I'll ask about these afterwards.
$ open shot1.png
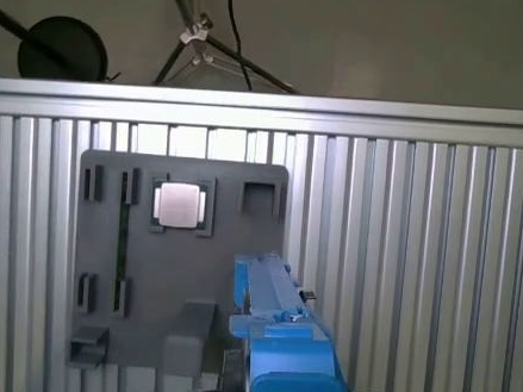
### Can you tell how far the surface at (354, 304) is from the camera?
From the viewpoint of this photo, the surface at (354, 304) is 0.480 meters away.

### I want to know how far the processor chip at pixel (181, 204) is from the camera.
Relative to the camera, the processor chip at pixel (181, 204) sits at a depth of 0.450 meters.

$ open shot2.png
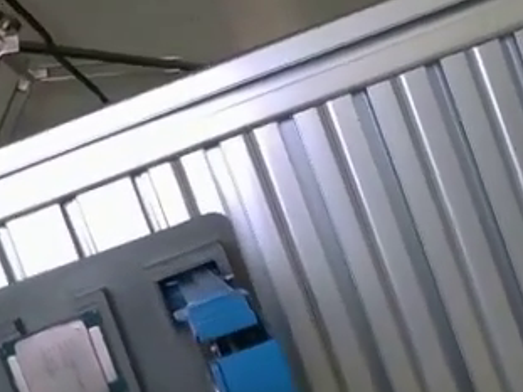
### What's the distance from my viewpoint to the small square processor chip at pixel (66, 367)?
Looking through the camera, the small square processor chip at pixel (66, 367) is about 0.310 meters away.

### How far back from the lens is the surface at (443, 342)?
Relative to the camera, the surface at (443, 342) sits at a depth of 0.358 meters.

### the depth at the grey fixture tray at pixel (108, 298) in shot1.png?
The grey fixture tray at pixel (108, 298) in shot1.png is at a depth of 0.455 meters.

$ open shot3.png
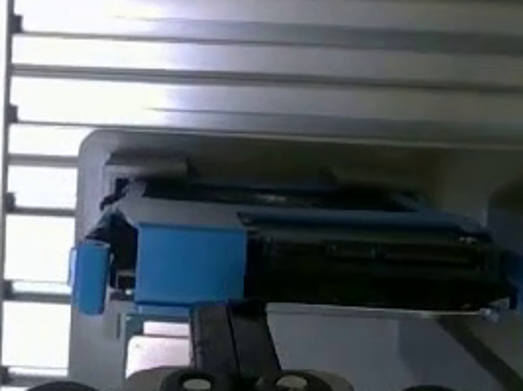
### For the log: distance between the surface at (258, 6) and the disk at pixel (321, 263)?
The surface at (258, 6) and the disk at pixel (321, 263) sit about 0.173 meters from each other.

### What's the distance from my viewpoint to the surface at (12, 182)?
The depth at the surface at (12, 182) is 0.339 meters.

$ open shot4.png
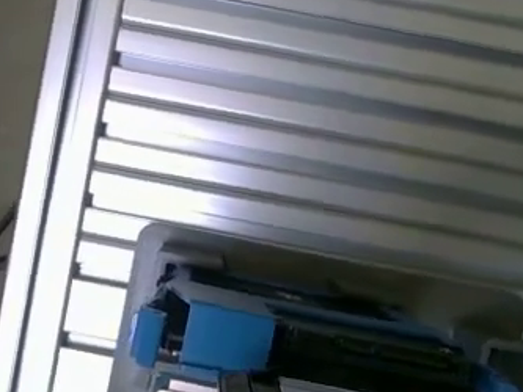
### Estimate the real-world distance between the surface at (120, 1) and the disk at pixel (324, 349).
As the crow flies, the surface at (120, 1) to the disk at pixel (324, 349) is 0.237 meters.

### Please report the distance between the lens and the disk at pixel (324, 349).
From the look of it, the disk at pixel (324, 349) is 0.194 meters from the camera.

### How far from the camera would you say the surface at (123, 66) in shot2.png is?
The surface at (123, 66) in shot2.png appears at a camera distance of 1.090 meters.

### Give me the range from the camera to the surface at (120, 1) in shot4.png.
The z-distance from the camera to the surface at (120, 1) in shot4.png is 0.343 meters.

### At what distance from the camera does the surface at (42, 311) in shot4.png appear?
From the lens, the surface at (42, 311) in shot4.png is about 0.336 meters away.

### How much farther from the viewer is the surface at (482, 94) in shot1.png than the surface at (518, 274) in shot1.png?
The depth gap between the surface at (518, 274) in shot1.png and the farther surface at (482, 94) in shot1.png is 0.825 meters.

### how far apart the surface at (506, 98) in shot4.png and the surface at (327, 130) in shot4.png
The distance of the surface at (506, 98) in shot4.png from the surface at (327, 130) in shot4.png is about 0.101 meters.

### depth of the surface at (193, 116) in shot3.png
The distance between the lens and the surface at (193, 116) in shot3.png is 0.342 meters.

